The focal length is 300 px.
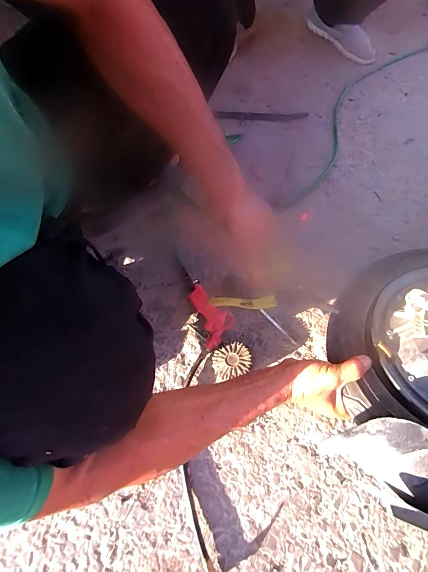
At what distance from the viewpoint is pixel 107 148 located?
68.3cm

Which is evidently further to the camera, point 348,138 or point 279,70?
point 279,70

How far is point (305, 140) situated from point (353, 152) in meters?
0.134

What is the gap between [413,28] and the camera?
940mm

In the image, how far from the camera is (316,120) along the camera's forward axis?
2.653 ft

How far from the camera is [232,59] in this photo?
0.911 m

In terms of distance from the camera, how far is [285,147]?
0.780m

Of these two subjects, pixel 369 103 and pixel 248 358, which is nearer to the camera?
pixel 248 358

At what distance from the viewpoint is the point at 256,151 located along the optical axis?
0.782 meters

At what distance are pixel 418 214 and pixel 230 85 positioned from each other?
66.0 centimetres

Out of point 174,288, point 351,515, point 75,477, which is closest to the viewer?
point 75,477

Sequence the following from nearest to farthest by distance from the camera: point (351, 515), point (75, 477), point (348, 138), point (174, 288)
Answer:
point (75, 477) < point (351, 515) < point (174, 288) < point (348, 138)

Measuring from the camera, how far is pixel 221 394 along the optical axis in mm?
388

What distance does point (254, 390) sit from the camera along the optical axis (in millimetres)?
386

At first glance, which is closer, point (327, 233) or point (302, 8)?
point (327, 233)

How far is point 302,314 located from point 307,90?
27.28 inches

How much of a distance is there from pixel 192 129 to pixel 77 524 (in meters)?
0.604

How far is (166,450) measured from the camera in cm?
34.1

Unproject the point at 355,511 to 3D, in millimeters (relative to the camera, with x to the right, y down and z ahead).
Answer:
(243, 373, 481)

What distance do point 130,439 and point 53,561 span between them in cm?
34.4

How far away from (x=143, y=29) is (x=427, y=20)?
4.148 feet

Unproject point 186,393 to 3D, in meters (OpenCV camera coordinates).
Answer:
(-0.026, 0.131, 0.392)

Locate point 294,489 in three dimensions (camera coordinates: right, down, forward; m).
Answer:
(0.145, 0.339, 0.503)
